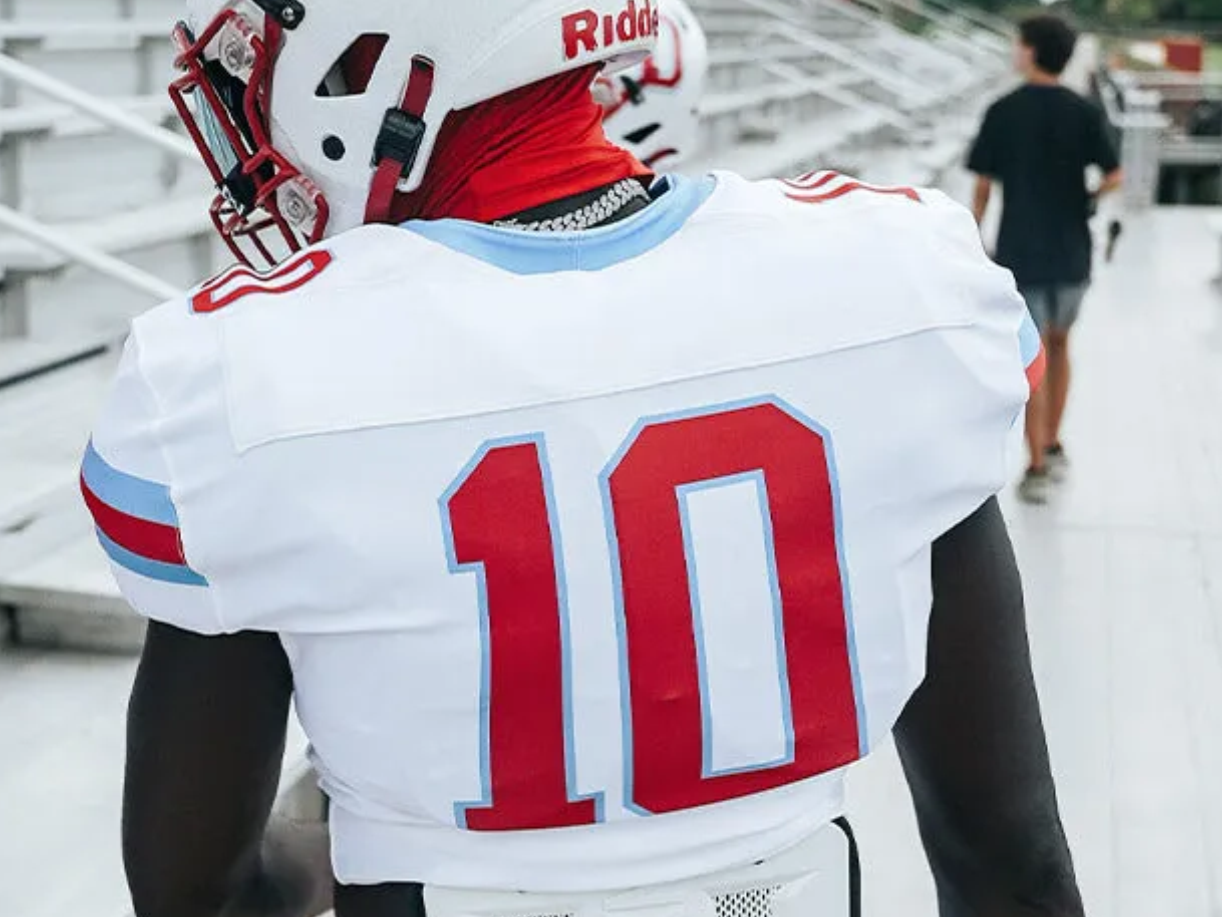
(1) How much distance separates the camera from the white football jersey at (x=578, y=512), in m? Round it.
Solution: 1.89
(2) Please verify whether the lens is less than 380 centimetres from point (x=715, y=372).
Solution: yes
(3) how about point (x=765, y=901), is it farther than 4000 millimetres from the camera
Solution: no
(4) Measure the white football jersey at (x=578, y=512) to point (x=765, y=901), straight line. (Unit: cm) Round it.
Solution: 29
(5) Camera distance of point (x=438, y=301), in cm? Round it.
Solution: 190
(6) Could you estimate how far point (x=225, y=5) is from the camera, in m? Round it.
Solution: 2.01
